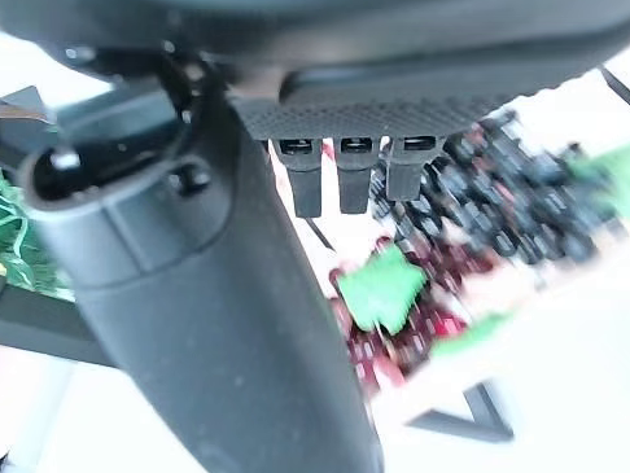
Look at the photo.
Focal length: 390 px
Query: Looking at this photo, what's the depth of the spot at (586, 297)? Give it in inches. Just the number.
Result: 9.6
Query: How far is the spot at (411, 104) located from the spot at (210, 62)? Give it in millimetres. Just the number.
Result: 35
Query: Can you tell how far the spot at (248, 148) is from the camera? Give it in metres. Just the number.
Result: 0.063
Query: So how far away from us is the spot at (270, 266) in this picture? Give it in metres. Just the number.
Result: 0.067
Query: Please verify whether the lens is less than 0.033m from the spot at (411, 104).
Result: nope
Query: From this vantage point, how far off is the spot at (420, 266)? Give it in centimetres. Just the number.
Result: 29.5
